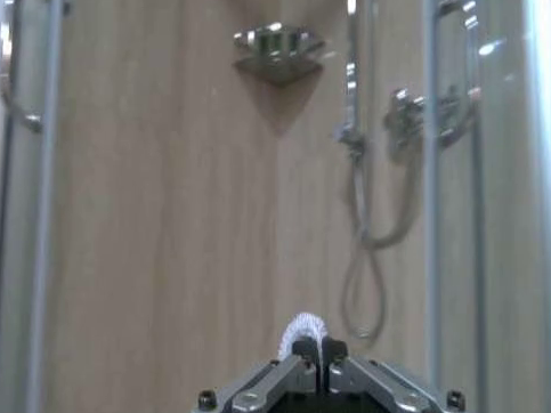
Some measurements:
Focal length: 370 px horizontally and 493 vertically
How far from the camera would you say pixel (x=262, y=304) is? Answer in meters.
The depth is 1.331 m.
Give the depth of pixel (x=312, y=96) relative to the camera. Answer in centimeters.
134.4 cm or so.
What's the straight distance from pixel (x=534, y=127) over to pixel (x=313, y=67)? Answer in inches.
It comes to 29.3 in.
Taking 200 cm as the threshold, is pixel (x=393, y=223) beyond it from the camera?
no
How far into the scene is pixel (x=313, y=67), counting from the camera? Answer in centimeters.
Roughly 134.4 cm from the viewpoint.
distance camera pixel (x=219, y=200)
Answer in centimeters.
Close to 125.6 cm.
